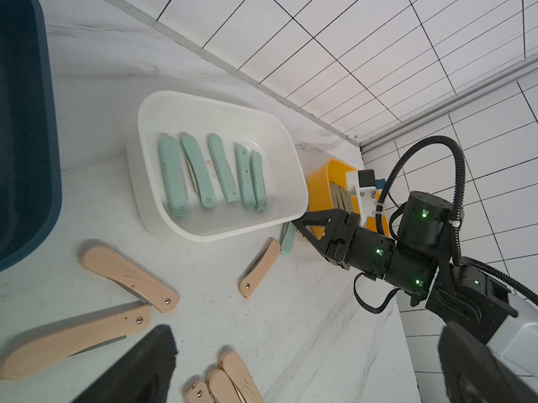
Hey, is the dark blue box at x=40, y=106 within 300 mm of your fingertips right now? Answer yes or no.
Yes.
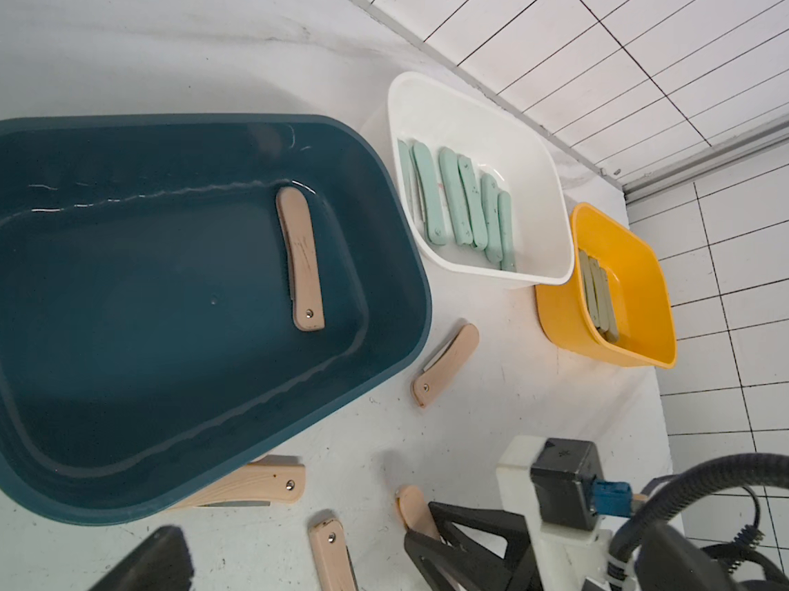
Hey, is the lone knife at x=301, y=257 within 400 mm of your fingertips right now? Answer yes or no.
Yes.
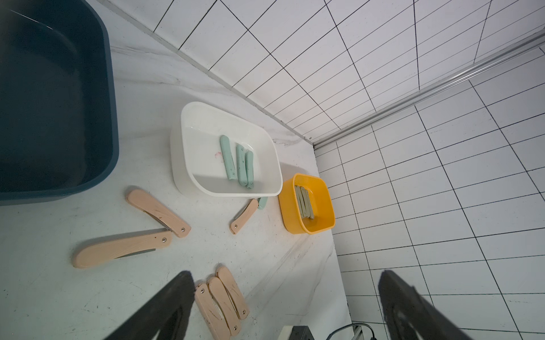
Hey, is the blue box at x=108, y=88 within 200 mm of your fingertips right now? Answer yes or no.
No.
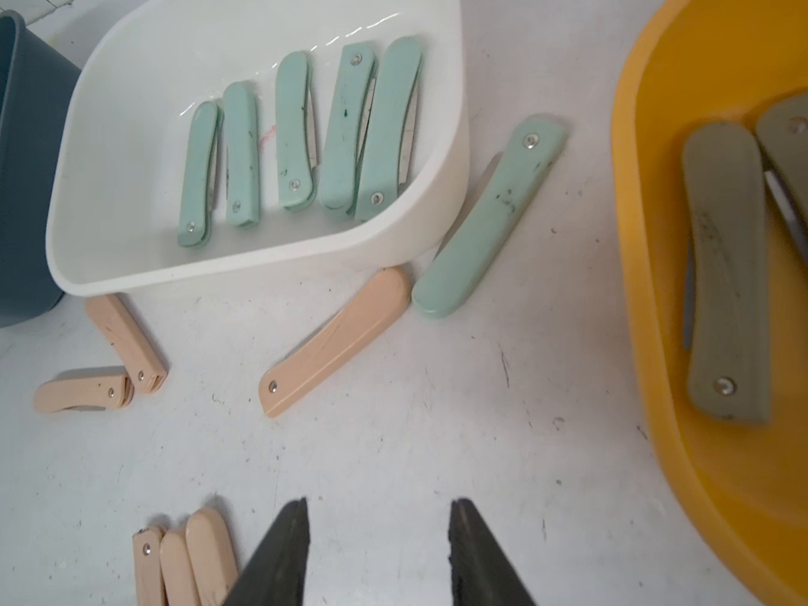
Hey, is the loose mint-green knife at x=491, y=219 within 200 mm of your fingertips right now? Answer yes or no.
Yes.
